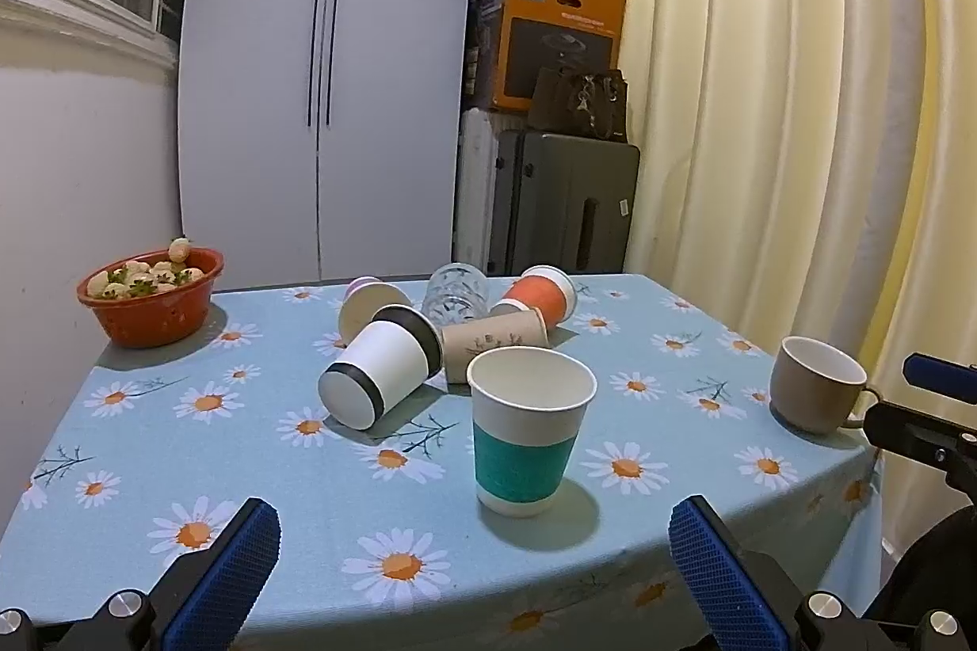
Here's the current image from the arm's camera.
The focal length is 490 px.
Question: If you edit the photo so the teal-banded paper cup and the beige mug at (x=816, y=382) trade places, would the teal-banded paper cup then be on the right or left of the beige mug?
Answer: right

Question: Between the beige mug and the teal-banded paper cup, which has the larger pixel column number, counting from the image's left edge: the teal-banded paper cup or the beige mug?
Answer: the beige mug

